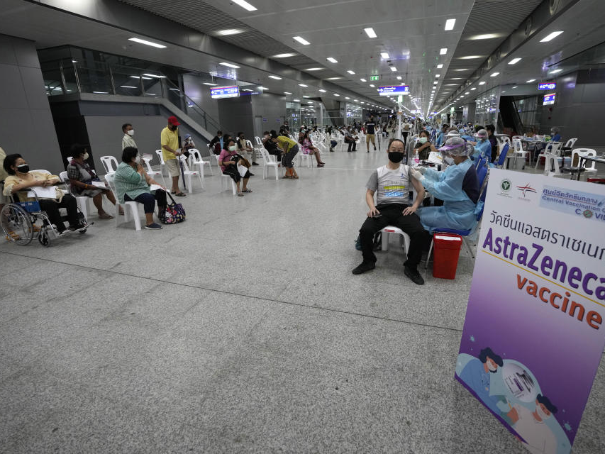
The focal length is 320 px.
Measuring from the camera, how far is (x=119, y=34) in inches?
329

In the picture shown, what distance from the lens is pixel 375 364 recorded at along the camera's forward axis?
212 cm

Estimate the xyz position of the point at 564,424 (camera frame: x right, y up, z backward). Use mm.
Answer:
(1082, -815, -1321)

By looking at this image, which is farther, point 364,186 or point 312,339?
point 364,186

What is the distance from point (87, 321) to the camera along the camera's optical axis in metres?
2.72

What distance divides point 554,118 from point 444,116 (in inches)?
2217

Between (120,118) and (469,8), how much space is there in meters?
11.1

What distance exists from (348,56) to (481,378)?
1401 cm

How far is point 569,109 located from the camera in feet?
48.9

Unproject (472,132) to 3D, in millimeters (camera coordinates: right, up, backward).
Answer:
(7133, 3981, -13484)

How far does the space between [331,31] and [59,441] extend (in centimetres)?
1079

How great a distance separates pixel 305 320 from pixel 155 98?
43.2 ft

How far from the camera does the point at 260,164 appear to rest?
1335 centimetres

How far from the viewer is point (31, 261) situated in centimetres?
402

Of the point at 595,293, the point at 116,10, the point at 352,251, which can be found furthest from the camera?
the point at 116,10

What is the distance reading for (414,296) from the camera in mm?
2944

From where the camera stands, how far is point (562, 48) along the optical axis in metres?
11.8

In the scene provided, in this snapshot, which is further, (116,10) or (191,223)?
(116,10)

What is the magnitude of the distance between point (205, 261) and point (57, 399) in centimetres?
205

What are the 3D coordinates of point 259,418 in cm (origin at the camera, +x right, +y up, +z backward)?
(-24, -106, -177)

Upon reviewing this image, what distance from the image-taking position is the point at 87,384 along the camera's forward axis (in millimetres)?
2050

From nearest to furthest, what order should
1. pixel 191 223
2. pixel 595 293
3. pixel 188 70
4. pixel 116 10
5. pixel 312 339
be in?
pixel 595 293
pixel 312 339
pixel 191 223
pixel 116 10
pixel 188 70

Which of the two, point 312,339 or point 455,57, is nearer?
point 312,339
